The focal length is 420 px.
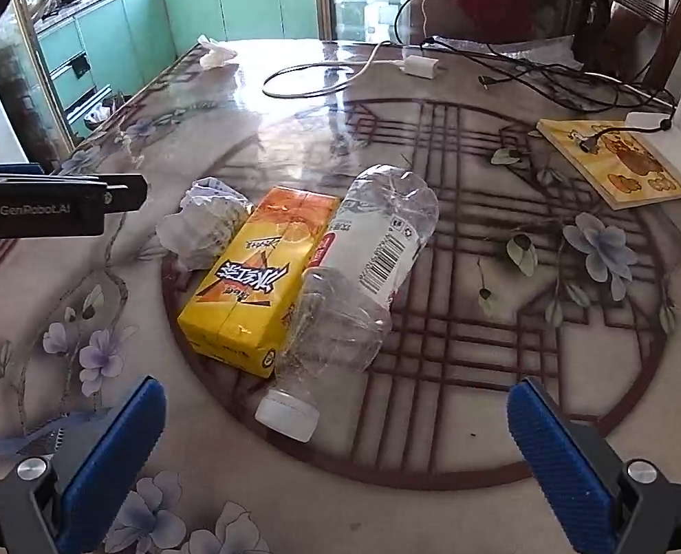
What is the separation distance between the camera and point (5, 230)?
0.115 meters

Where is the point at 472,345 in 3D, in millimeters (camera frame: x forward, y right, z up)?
(261, 84, -44)

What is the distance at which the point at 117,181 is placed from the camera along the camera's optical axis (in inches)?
7.07

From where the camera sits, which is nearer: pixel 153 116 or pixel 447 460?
pixel 447 460

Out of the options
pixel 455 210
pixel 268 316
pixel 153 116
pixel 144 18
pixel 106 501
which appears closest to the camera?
pixel 106 501

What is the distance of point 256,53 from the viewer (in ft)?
2.054

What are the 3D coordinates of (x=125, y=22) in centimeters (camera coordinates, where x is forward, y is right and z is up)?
(196.4, -129.4, 152.1)

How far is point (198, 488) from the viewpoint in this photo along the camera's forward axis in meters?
0.207

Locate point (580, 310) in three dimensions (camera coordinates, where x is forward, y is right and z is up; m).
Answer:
(0.271, 0.174, -0.025)

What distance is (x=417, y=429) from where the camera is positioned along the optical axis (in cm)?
22.7

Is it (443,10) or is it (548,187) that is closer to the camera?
(548,187)

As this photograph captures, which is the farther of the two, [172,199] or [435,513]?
[172,199]

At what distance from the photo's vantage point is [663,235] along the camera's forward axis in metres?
0.316

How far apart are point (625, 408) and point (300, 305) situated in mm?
217

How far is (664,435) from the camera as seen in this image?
7.91 inches

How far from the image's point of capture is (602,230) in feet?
1.058

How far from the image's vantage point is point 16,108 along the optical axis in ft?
4.779

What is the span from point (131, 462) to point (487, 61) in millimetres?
671

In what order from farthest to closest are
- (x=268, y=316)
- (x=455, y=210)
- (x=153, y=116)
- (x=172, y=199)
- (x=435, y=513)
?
(x=153, y=116) > (x=172, y=199) > (x=455, y=210) > (x=268, y=316) > (x=435, y=513)

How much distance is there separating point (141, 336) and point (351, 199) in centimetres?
17.4

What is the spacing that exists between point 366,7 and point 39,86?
1427 mm

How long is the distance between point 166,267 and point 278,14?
2595 millimetres

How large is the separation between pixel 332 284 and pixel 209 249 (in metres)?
0.099
